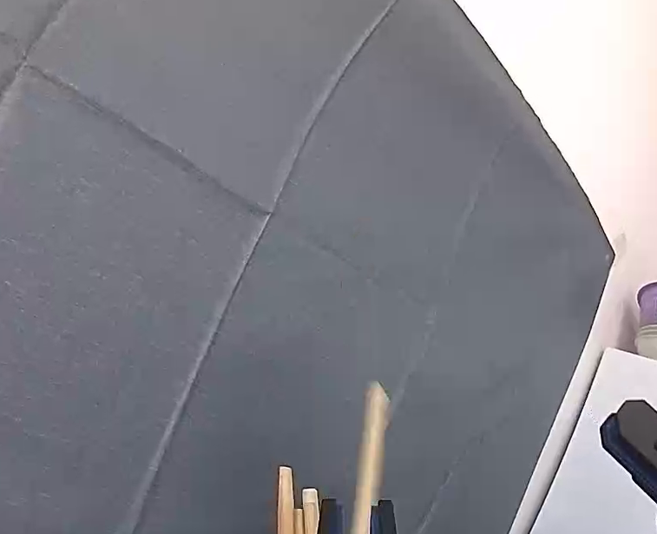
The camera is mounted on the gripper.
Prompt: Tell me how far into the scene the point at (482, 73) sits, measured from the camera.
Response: ~53.2 centimeters

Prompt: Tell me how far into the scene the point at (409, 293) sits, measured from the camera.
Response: ~49.7 centimeters

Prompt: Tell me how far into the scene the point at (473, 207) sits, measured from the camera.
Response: ~54.5 centimeters

